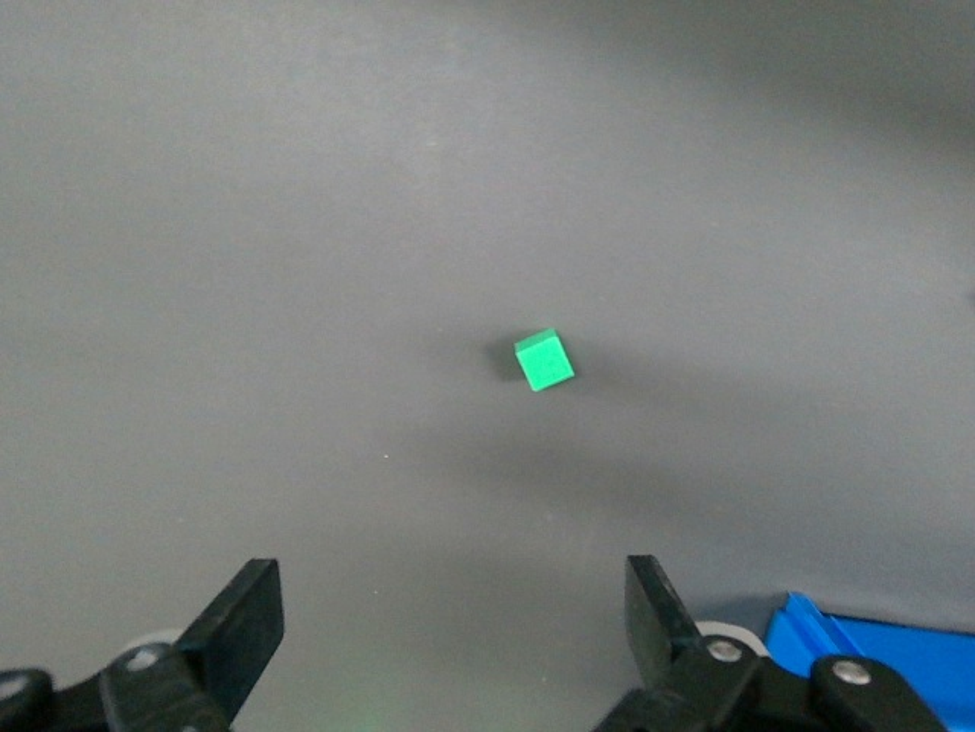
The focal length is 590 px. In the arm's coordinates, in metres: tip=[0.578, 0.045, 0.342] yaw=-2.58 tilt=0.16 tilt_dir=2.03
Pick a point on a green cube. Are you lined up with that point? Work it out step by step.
Green cube: at (543, 359)
Spot straight below the gripper: (486, 343)
Error right in the image ~ 0.046 m
Error up in the image ~ -0.006 m
Image right, in the arm's axes = (cos(yaw), sin(yaw)) = (cos(-2.58), sin(-2.58)) = (-0.846, -0.533)
Image up, in the arm's axes = (-sin(yaw), cos(yaw)) = (0.533, -0.846)
Move = error right * image right + error up * image up = 0.046 * (-0.846, -0.533) + (-0.006) * (0.533, -0.846) = (-0.042, -0.019) m
Goal = tip + move = (0.578, 0.045) + (-0.042, -0.019) = (0.536, 0.026) m
Distance to move = sqrt((-0.042)**2 + (-0.019)**2) = 0.046 m
Lined up (within 0.02 m)? 0.046 >= 0.02, so no
